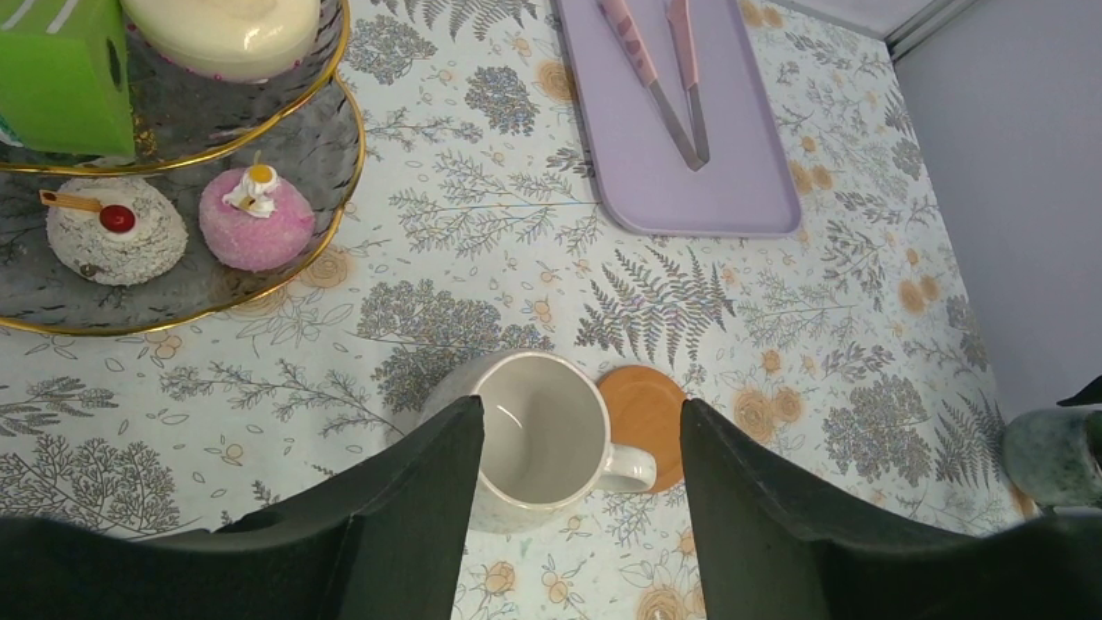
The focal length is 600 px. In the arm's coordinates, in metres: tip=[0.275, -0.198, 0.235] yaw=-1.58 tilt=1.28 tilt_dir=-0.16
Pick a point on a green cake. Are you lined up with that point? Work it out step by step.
Green cake: at (56, 70)
Going straight down, the gripper lands at: (401, 491)
Gap right in the image ≈ -0.147 m
Gap up in the image ≈ 0.103 m
Image right, in the arm's axes = (cos(yaw), sin(yaw)) = (cos(-1.58), sin(-1.58)) = (-0.009, -1.000)
Image up, in the arm's axes = (-sin(yaw), cos(yaw)) = (1.000, -0.009)
Move = gap right × image right + gap up × image up = -0.147 × (-0.009, -1.000) + 0.103 × (1.000, -0.009) = (0.104, 0.146) m
Goal = tip + move = (0.275, -0.198) + (0.104, 0.146) = (0.379, -0.052) m
Distance to move = √(0.104² + 0.146²) = 0.179 m
Lined up (within 0.02 m)? 0.179 ≥ 0.02, so no
